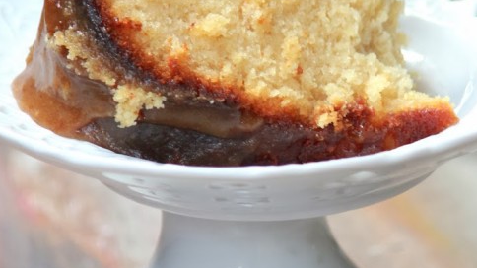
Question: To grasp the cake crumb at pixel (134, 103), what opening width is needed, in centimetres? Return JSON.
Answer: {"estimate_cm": 0.9}

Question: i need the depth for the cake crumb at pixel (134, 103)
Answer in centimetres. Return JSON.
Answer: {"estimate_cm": 34.8}

